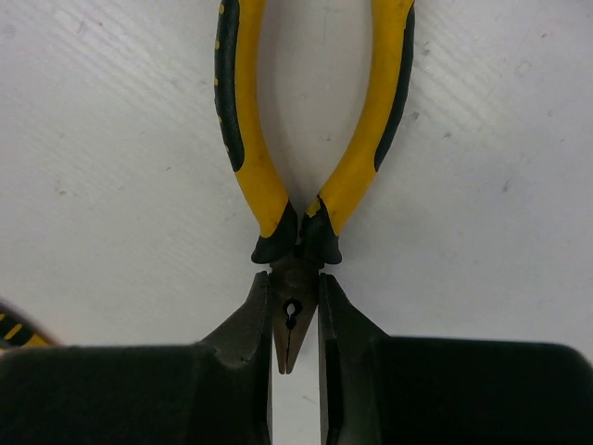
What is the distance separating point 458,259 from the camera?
14.7cm

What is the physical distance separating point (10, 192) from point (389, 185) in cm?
15.5

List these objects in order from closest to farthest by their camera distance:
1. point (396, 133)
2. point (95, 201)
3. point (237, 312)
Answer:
point (237, 312) → point (396, 133) → point (95, 201)

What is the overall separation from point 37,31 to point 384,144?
0.119 metres

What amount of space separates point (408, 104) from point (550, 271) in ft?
0.301

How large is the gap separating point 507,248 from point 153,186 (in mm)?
142

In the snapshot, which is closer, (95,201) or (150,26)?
(150,26)

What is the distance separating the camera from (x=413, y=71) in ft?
0.375

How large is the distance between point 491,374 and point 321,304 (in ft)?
0.245

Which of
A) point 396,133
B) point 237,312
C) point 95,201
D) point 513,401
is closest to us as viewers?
point 513,401

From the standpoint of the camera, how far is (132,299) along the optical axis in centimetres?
17.5

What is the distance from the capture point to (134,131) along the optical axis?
0.132 m

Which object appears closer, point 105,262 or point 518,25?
point 518,25

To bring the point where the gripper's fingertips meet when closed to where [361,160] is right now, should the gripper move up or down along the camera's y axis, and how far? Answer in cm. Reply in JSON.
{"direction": "up", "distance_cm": 4.3}

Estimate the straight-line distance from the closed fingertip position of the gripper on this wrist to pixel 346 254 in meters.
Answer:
0.023

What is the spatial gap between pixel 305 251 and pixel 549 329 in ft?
0.393

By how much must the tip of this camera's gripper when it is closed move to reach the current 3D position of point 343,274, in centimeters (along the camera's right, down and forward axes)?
(2.0, -0.2, 0.7)

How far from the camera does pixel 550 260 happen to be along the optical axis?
14.4 centimetres

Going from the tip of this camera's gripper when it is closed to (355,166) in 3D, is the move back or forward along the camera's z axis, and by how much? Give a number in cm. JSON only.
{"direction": "back", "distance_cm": 3.3}

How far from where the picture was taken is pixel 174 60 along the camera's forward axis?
119mm

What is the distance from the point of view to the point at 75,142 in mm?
137

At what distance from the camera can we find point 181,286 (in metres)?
0.168

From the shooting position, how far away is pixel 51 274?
171mm

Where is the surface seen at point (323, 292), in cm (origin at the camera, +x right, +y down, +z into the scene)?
(0.7, 2.2, 12.0)

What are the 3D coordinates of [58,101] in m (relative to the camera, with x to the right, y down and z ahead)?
(-0.087, -0.044, 0.129)

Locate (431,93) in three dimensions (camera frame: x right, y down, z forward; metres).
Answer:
(0.042, -0.043, 0.117)

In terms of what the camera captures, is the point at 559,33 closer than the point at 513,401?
No
